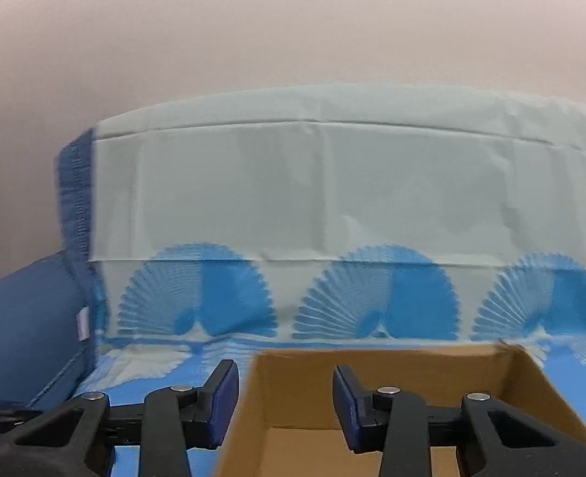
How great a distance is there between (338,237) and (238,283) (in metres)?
0.173

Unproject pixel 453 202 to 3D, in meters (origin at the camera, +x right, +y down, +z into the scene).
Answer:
(0.262, -0.063, 0.626)

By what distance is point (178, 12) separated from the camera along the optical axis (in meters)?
0.753

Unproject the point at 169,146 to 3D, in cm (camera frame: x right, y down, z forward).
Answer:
(-20.6, -15.8, 65.1)

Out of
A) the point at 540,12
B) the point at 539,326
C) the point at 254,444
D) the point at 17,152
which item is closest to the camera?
the point at 254,444

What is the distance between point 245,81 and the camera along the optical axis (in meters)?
0.776

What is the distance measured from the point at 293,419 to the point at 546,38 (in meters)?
0.926

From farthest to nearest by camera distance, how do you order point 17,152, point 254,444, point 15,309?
point 17,152 > point 15,309 > point 254,444

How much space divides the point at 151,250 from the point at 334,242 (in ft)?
0.980

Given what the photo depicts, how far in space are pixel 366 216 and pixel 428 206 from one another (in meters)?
0.105

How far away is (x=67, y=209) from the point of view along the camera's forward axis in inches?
25.86

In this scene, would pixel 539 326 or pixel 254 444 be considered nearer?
pixel 254 444

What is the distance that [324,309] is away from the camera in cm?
63.2

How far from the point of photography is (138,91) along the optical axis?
0.790 meters

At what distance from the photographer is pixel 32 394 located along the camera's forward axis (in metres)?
0.444

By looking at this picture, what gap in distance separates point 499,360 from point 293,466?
24.5cm

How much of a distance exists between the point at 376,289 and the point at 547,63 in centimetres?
65.8

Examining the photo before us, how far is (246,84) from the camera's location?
777 millimetres

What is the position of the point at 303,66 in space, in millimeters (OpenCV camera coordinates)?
(21, -346, 764)

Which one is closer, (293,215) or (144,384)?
(144,384)

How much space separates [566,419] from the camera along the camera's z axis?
263mm

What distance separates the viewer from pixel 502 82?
29.06 inches

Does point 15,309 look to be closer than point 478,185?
Yes
